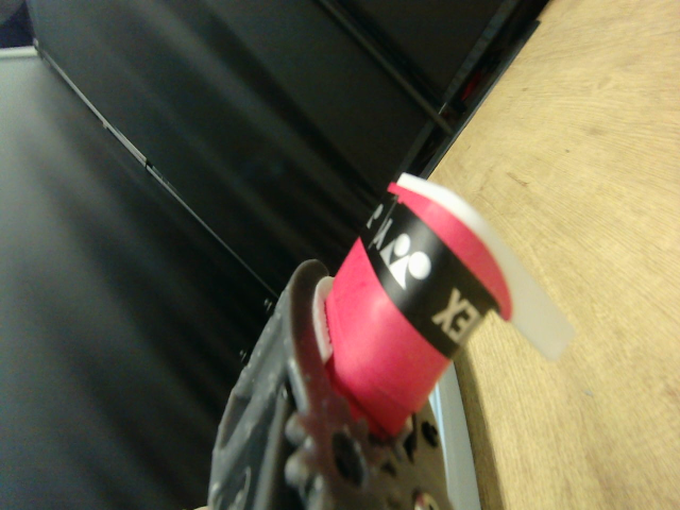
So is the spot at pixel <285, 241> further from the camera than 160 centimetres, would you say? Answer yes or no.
No.
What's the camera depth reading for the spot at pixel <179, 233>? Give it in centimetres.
It's roughly 64.4 centimetres from the lens.
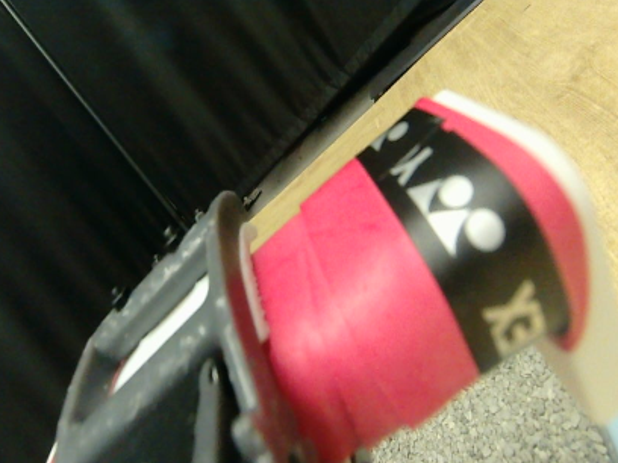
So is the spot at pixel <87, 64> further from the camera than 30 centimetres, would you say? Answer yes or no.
Yes.
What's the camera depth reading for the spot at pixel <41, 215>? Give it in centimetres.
It's roughly 46.8 centimetres from the lens.
